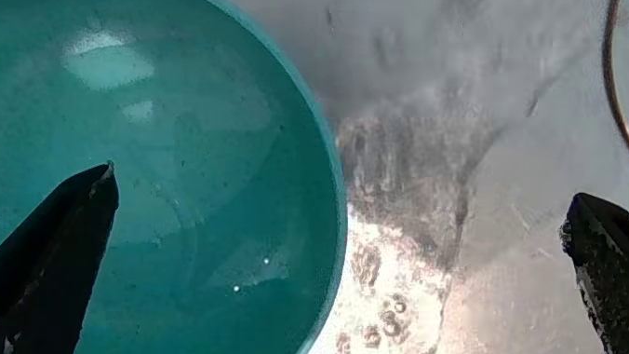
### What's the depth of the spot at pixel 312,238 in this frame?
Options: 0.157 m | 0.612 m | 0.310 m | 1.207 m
0.157 m

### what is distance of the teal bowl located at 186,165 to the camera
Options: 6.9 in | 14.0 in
6.9 in

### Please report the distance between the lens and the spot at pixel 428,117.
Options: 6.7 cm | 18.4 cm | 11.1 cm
18.4 cm

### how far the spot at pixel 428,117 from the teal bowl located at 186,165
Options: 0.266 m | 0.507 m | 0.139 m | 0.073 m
0.073 m

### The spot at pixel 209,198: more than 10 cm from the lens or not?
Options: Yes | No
Yes

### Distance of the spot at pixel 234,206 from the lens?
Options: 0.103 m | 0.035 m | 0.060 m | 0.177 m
0.177 m

